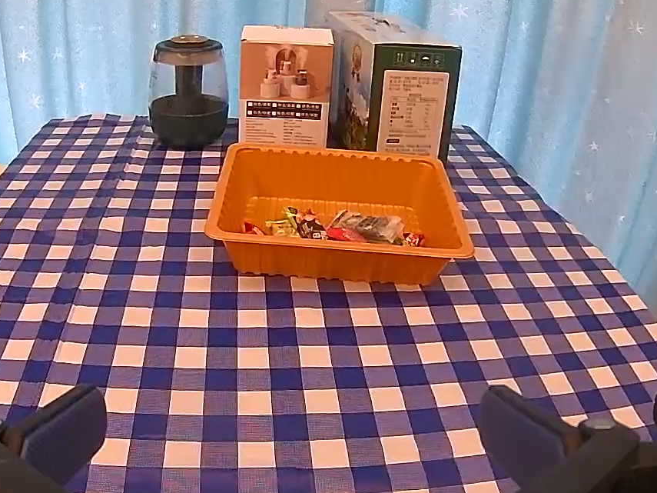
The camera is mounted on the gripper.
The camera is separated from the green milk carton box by 733 millimetres.
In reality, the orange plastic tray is 275 millimetres wide.
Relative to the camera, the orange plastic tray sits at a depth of 743 millimetres.
